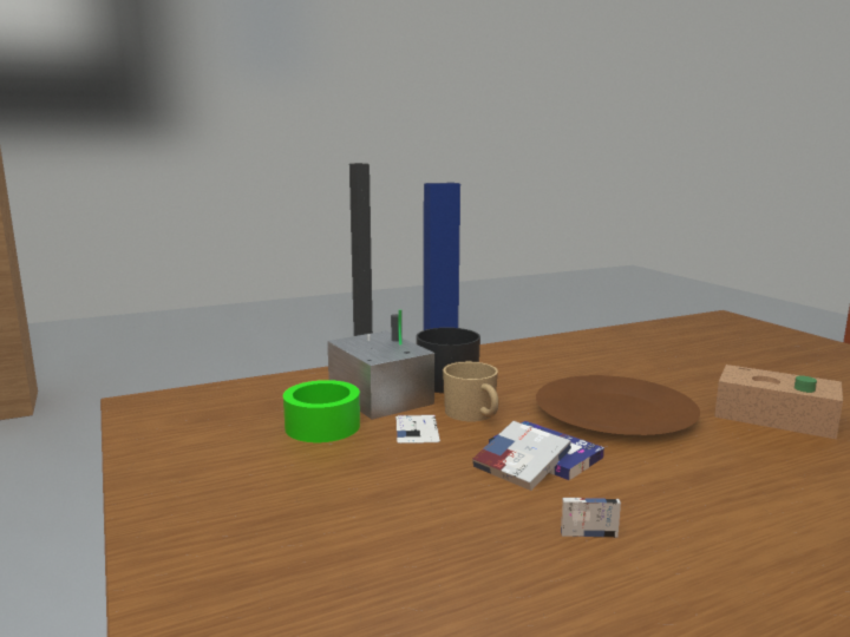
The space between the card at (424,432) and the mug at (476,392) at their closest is 18mm.
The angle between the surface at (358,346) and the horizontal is 0 degrees.
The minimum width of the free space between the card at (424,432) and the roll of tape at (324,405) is 49mm.
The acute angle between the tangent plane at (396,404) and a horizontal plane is 90 degrees.
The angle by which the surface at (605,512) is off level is 90 degrees.
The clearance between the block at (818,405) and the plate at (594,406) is 24mm.
